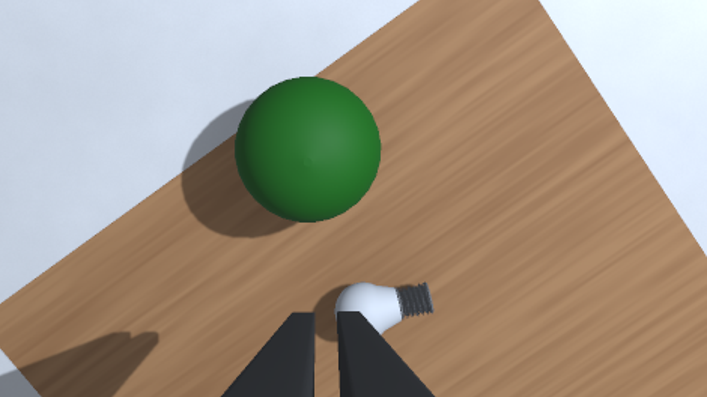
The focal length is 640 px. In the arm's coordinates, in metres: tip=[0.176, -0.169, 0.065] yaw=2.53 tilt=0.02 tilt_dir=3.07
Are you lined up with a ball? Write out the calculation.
Ball: pixel (307, 149)
Going straight down, the gripper lands at: (319, 213)
Offset right in the picture ≈ -0.005 m
Offset up in the picture ≈ 0.038 m
Picture right, in the arm's axes = (cos(yaw), sin(yaw)) = (cos(2.53), sin(2.53)) = (-0.819, 0.574)
Picture up, in the arm's axes = (-sin(yaw), cos(yaw)) = (-0.574, -0.819)
Move = offset right × picture right + offset up × picture up = -0.005 × (-0.819, 0.574) + 0.038 × (-0.574, -0.819) = (-0.018, -0.034) m
Target = tip + move = (0.176, -0.169) + (-0.018, -0.034) = (0.158, -0.203) m
Distance to move = √((-0.018)² + (-0.034)²) = 0.038 m
Lined up (within 0.02 m)? 0.038 ≥ 0.02, so no
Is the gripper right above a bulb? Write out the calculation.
Bulb: pixel (385, 303)
Going straight down, the gripper lands at: (319, 213)
Offset right in the picture ≈ 0.027 m
Offset up in the picture ≈ -0.033 m
Picture right, in the arm's axes = (cos(yaw), sin(yaw)) = (cos(2.53), sin(2.53)) = (-0.819, 0.574)
Picture up, in the arm's axes = (-sin(yaw), cos(yaw)) = (-0.574, -0.819)
Move = offset right × picture right + offset up × picture up = 0.027 × (-0.819, 0.574) + (-0.033) × (-0.574, -0.819) = (-0.003, 0.043) m
Target = tip + move = (0.176, -0.169) + (-0.003, 0.043) = (0.173, -0.126) m
Distance to move = √((-0.003)² + 0.043²) = 0.043 m
Lined up (within 0.02 m)? 0.043 ≥ 0.02, so no
